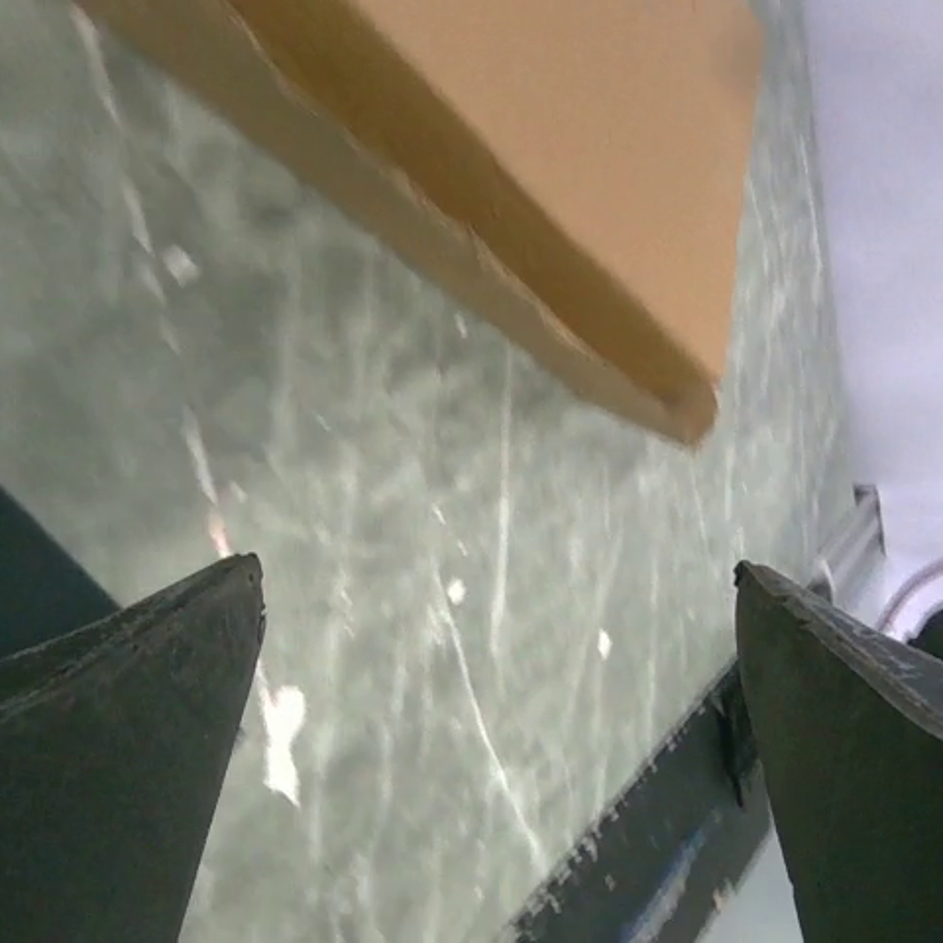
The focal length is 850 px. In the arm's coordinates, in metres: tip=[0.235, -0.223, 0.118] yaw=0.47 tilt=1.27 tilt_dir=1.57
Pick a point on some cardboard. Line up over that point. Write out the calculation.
Cardboard: pixel (523, 132)
Spot straight below the gripper: (153, 575)
Gap right in the picture: about 0.060 m
Gap up in the picture: about 0.124 m
Picture right, in the arm's axes = (cos(yaw), sin(yaw)) = (cos(0.47), sin(0.47)) = (0.892, 0.453)
Picture up, in the arm's axes = (-sin(yaw), cos(yaw)) = (-0.453, 0.892)
Move = gap right * picture right + gap up * picture up = 0.060 * (0.892, 0.453) + 0.124 * (-0.453, 0.892) = (-0.003, 0.138) m
Goal = tip + move = (0.235, -0.223) + (-0.003, 0.138) = (0.232, -0.085) m
Length of the move = sqrt((-0.003)^2 + 0.138^2) = 0.138 m
Lined up before moving (within 0.02 m)? 0.138 >= 0.02, so no
